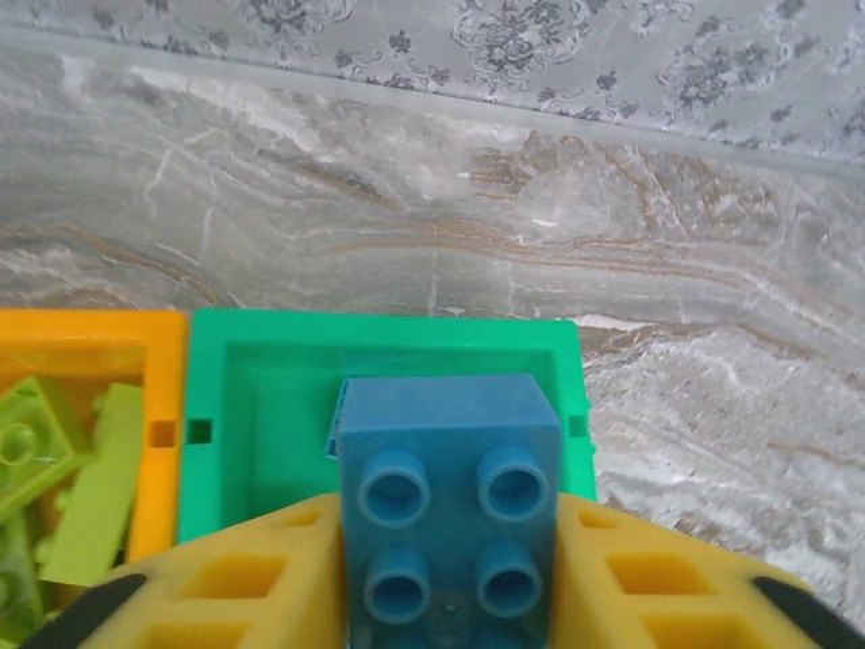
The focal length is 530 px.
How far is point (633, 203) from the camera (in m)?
0.294
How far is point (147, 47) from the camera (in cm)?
26.0
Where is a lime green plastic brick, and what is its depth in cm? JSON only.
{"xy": [79, 555], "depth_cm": 16.6}
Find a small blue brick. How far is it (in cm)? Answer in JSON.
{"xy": [449, 459], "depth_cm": 7.2}
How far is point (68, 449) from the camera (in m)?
0.167
